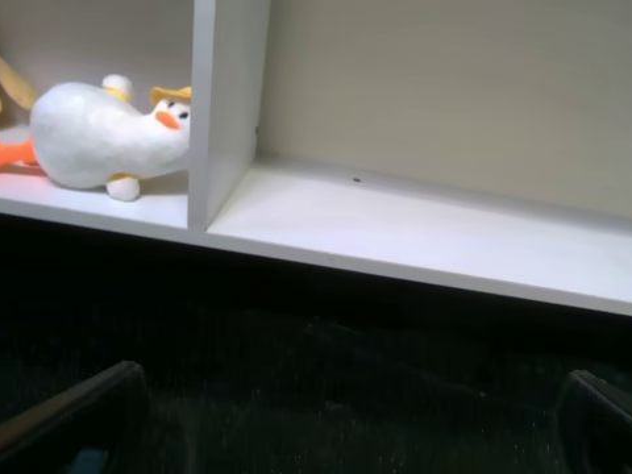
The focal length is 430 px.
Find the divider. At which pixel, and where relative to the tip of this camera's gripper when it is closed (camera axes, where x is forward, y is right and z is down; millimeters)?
(223, 119), offset (214, -74, -115)

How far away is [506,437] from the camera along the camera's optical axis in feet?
0.974

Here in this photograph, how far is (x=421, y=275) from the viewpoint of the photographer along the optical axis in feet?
1.035

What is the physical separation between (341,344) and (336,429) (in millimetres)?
86

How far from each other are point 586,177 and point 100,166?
483 millimetres

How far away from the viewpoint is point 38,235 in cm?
45.8

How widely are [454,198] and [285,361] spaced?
24.9 centimetres

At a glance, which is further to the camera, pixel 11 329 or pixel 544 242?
pixel 544 242

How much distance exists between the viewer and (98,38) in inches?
16.75

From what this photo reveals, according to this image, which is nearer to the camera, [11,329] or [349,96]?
[11,329]

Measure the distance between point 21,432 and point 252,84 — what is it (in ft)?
1.185

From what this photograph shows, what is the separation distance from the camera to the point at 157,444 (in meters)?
0.268

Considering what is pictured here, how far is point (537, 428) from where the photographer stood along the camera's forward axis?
0.307 m

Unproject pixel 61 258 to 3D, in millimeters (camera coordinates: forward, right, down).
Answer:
(425, -238, 21)

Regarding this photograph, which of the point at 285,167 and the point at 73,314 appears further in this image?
the point at 285,167

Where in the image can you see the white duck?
(104,132)

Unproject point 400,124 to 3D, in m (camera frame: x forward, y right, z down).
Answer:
(0.457, 0.092, -0.121)

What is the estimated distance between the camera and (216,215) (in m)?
0.337

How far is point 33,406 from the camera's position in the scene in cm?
28.3
